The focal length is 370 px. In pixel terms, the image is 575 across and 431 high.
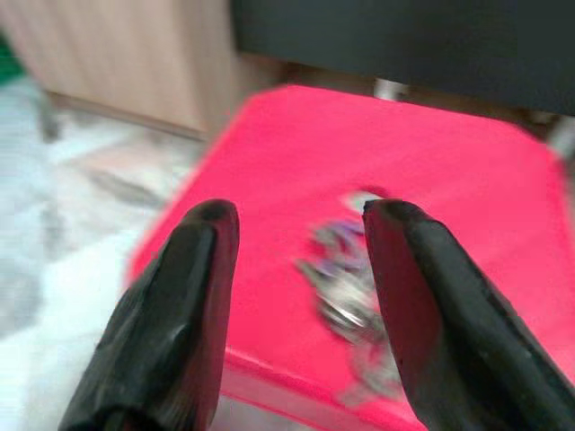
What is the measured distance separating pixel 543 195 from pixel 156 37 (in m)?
0.738

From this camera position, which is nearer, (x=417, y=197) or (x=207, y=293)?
(x=207, y=293)

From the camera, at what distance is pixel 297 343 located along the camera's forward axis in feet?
0.596

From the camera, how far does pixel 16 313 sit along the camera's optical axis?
665 millimetres

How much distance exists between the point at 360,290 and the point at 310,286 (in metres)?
0.027

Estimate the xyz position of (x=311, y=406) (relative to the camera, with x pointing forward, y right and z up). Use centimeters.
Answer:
(18.0, 1.2, -9.7)

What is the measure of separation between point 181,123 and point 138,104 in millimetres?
120

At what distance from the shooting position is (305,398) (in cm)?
17.6

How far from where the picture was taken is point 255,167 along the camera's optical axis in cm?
26.6

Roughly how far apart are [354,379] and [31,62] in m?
1.143

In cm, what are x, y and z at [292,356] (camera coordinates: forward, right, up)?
(17.8, 0.2, -7.2)

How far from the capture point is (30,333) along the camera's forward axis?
0.638m

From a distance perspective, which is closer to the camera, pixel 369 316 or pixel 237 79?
pixel 369 316

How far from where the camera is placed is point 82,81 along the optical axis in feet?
2.993

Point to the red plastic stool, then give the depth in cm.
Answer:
[466, 179], 25.4 cm

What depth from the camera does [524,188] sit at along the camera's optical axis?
0.250 meters

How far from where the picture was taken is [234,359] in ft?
0.600

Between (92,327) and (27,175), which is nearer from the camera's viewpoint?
(92,327)
